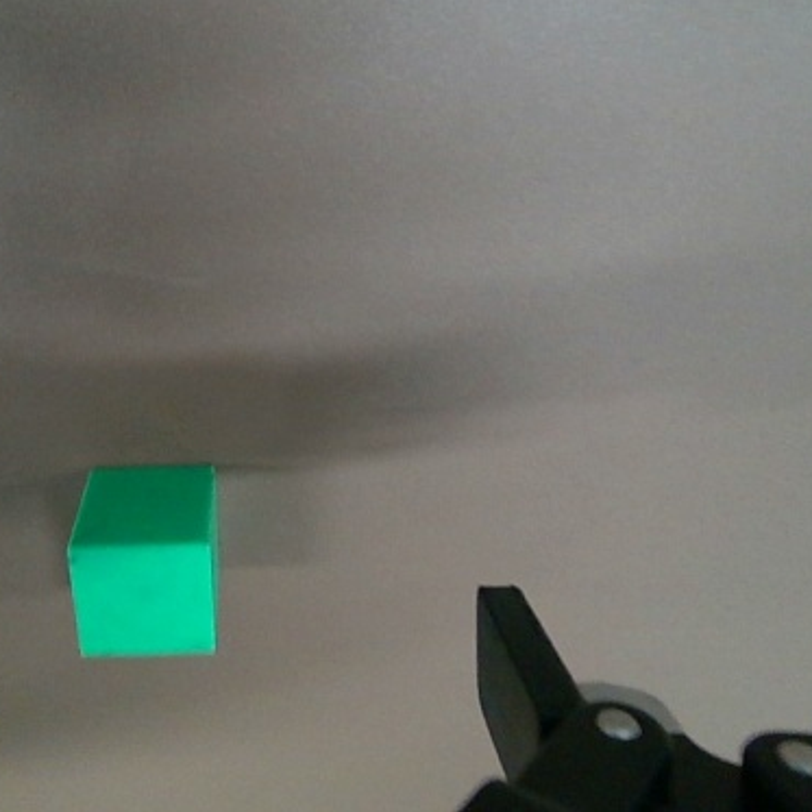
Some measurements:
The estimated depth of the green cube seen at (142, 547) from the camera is 20 cm.
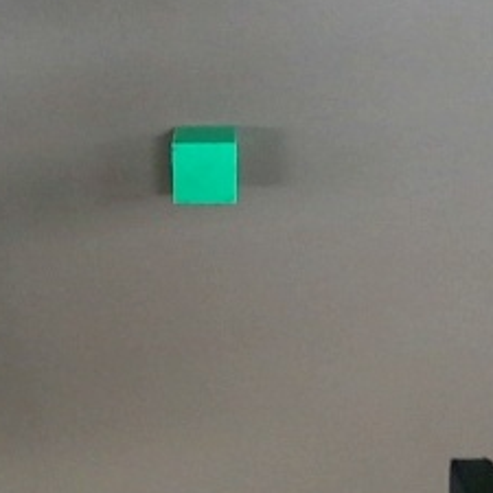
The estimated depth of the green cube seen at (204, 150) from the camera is 46 cm.
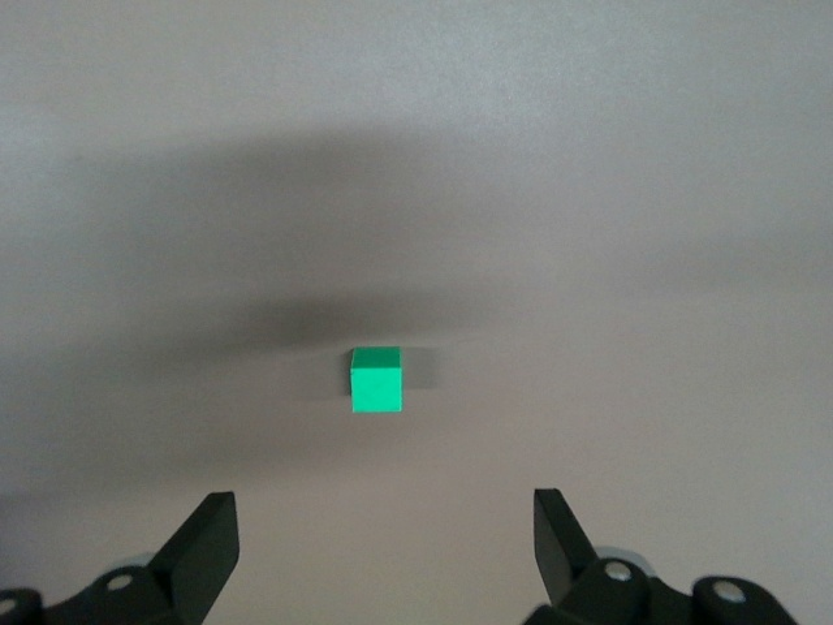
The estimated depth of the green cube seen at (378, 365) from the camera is 35 cm.
